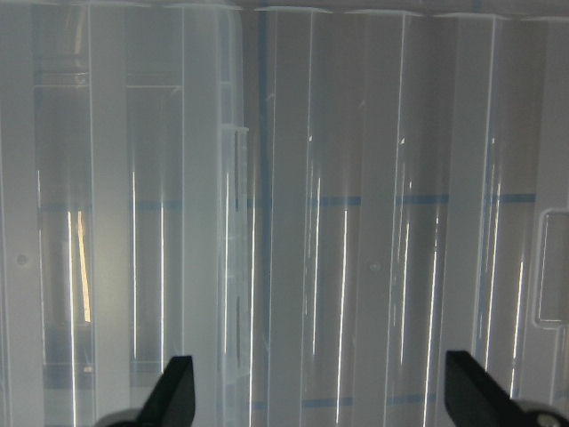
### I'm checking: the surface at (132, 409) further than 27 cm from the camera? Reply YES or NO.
YES

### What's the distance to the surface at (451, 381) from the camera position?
14.1 cm

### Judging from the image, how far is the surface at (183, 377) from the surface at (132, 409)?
25.3 cm

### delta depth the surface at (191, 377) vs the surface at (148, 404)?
2.7 cm

